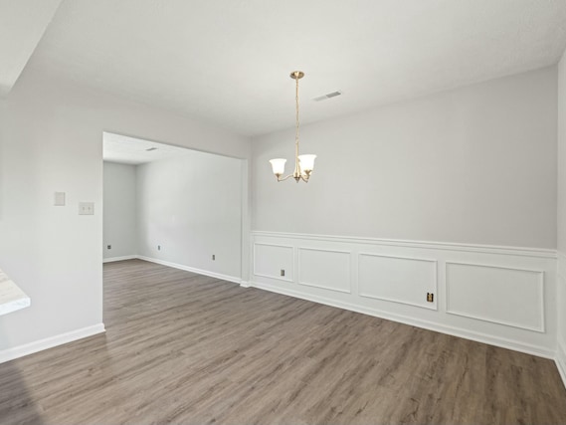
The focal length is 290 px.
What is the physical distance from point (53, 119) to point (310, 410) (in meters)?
3.40

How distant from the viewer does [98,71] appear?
2.70 metres

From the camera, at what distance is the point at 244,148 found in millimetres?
4958

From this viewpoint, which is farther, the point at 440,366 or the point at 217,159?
the point at 217,159

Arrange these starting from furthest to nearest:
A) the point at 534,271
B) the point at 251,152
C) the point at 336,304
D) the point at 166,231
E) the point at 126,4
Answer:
the point at 166,231
the point at 251,152
the point at 336,304
the point at 534,271
the point at 126,4

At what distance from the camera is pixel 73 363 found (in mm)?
2482

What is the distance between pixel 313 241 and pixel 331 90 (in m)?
2.11

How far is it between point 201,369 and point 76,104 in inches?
113

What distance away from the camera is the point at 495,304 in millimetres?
2951

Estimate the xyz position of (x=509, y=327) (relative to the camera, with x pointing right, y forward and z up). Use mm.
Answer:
(2194, 2875, -1118)

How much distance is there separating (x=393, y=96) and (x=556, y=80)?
1.39 meters

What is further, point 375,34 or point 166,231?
point 166,231

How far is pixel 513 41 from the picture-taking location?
231 cm

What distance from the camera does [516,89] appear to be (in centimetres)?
285

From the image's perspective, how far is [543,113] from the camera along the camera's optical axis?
8.97ft

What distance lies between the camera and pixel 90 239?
3082mm

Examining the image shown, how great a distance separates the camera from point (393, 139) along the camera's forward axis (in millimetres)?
3591

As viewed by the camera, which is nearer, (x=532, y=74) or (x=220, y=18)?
(x=220, y=18)

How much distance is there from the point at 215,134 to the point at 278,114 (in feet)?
3.52

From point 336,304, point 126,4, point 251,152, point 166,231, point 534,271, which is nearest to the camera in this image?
point 126,4

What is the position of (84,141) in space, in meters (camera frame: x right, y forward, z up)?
(-2.07, 3.01, 0.74)

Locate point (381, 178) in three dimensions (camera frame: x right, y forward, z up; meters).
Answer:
(1.23, 3.69, 0.42)

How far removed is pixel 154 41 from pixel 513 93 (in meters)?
3.28
